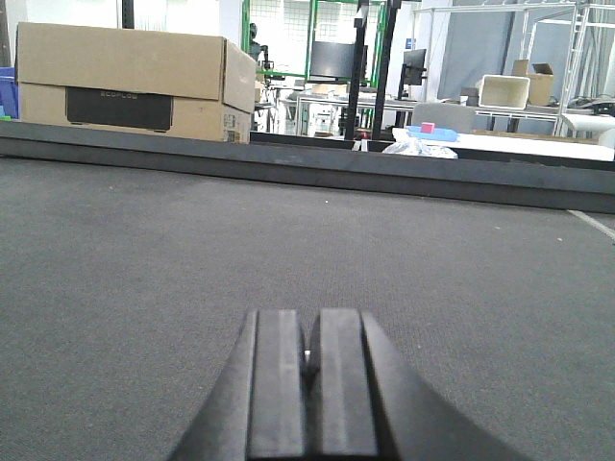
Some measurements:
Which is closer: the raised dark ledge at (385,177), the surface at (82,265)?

The surface at (82,265).

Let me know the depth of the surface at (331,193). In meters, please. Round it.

0.95 meters.

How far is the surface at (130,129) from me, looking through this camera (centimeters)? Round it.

104 centimeters.

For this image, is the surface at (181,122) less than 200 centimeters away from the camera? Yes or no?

Yes.

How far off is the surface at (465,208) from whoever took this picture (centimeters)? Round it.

89 centimeters.

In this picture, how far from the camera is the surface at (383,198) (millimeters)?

936 millimeters.

